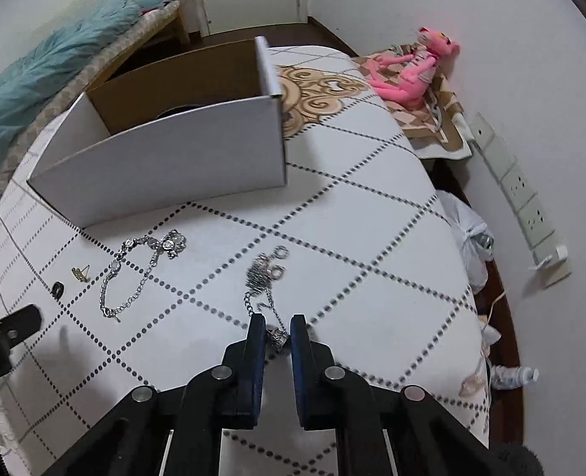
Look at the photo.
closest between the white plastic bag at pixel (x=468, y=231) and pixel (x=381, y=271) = pixel (x=381, y=271)
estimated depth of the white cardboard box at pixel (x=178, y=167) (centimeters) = 14.2
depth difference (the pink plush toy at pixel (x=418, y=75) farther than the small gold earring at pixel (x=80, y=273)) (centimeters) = 35.6
